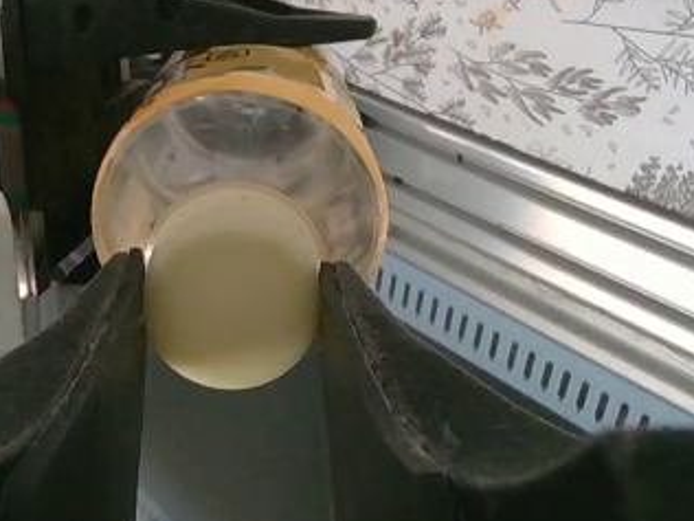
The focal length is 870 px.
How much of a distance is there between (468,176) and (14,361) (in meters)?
0.422

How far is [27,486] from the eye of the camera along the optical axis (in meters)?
0.066

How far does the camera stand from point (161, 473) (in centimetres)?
82.4

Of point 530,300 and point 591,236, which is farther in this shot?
point 530,300

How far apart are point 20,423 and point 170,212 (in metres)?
0.073

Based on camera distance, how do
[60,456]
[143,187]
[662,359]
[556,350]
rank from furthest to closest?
[556,350]
[662,359]
[143,187]
[60,456]

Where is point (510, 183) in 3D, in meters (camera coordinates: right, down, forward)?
(0.088, -0.043, 0.482)

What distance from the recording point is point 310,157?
0.571ft

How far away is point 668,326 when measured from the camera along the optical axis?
1.463ft

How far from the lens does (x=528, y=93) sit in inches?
18.06

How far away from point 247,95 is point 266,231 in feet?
0.125

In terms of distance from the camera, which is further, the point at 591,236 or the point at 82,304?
the point at 591,236

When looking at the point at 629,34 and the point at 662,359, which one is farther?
the point at 662,359

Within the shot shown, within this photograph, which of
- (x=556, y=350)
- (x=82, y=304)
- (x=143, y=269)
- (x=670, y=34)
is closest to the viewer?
(x=82, y=304)

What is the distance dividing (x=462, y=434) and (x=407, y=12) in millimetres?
446

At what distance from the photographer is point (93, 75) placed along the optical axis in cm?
22.6

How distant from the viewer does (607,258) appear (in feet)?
1.497

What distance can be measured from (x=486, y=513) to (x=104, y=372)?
57mm

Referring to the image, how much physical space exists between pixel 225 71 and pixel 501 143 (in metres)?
0.317

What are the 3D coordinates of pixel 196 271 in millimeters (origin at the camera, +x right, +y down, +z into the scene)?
(-25, 2, 143)

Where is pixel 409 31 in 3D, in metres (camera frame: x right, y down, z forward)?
(0.036, -0.132, 0.497)

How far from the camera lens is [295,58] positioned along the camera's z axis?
219 mm

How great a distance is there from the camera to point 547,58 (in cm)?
44.5
